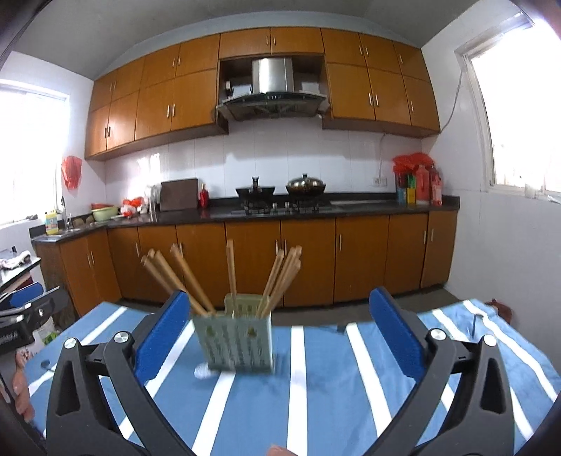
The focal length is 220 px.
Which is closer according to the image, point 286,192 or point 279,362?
point 279,362

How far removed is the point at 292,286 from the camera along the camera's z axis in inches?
60.26

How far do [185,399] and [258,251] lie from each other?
1226 mm

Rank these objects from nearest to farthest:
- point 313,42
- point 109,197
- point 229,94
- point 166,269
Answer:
point 166,269 < point 313,42 < point 229,94 < point 109,197

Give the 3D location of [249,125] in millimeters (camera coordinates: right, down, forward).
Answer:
(-293, -951, 1850)

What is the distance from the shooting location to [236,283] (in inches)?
59.90

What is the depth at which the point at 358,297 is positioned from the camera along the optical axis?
1.55m

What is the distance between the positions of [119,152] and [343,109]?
220.7 centimetres

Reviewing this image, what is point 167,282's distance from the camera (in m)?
0.27

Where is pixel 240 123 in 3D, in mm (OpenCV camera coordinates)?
(-380, -977, 1845)

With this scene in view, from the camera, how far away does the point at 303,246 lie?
1.47m

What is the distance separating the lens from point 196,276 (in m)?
1.51

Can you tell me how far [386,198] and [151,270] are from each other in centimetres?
210.3

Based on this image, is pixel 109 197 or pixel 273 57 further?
pixel 109 197

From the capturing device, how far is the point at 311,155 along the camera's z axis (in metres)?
1.90

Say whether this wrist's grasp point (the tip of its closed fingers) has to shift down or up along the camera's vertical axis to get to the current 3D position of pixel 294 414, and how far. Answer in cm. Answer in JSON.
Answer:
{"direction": "down", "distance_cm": 25.1}

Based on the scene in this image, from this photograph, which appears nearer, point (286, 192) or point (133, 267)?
point (133, 267)

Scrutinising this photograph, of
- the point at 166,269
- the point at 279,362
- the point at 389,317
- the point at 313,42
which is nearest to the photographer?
the point at 389,317

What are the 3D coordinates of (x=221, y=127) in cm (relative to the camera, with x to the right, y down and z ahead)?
(-49.9, -85.5, 165.6)

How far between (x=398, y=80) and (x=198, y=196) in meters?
2.17

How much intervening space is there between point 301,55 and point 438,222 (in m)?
1.80

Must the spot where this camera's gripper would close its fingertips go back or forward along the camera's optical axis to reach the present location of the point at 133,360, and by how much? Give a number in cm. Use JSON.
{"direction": "back", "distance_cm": 7.4}

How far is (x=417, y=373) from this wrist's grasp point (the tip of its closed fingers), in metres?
0.09

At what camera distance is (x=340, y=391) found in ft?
0.92

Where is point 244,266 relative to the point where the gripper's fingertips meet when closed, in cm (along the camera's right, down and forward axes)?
(-25.6, 23.2, 136.5)

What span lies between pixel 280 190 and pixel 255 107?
0.77 metres

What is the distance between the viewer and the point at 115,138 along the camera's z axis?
58.69 inches
